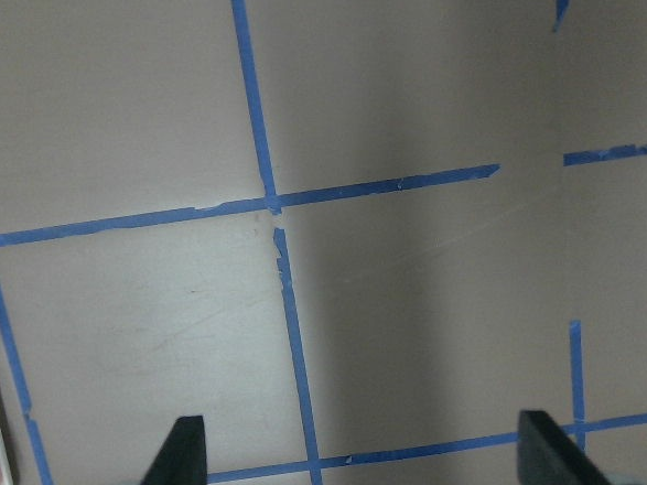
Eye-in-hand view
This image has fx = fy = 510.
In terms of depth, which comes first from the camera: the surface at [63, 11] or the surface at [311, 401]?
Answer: surface at [63, 11]
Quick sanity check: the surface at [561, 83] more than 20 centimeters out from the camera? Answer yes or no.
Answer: Yes.
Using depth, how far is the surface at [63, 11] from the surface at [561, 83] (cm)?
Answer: 38.7
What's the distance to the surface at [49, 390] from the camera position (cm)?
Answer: 44.1
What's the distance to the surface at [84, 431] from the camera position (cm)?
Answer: 44.9
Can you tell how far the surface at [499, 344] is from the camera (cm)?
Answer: 44.4
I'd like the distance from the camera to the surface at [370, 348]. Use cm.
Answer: 44.1
